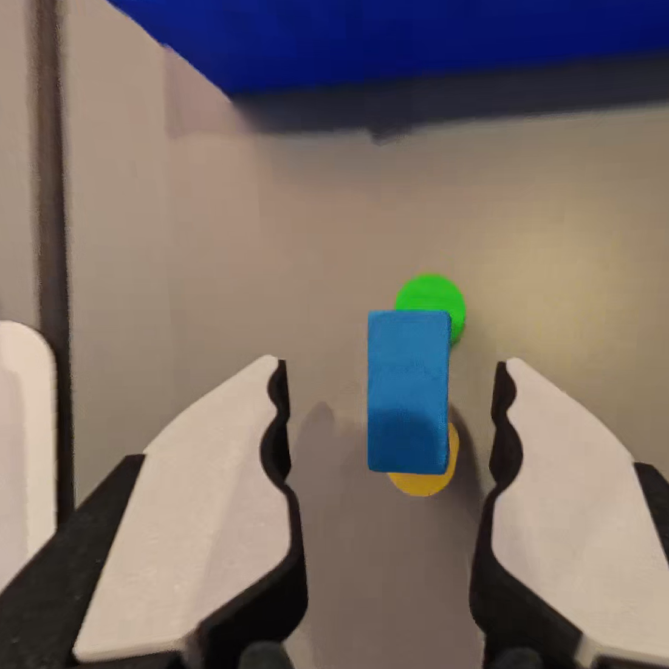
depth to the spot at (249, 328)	29.5 cm
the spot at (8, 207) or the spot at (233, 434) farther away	The spot at (8, 207)
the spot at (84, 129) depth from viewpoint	33.1 cm
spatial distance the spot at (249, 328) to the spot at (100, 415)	11.0 cm
